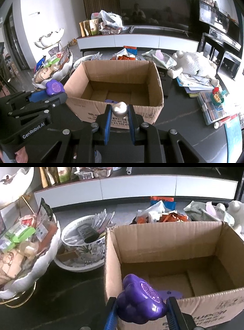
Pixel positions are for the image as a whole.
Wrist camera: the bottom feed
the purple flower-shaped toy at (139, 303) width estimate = 3.5 centimeters.
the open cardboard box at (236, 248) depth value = 24.3 centimeters.
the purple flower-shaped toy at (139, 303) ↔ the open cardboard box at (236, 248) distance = 23.5 centimeters.
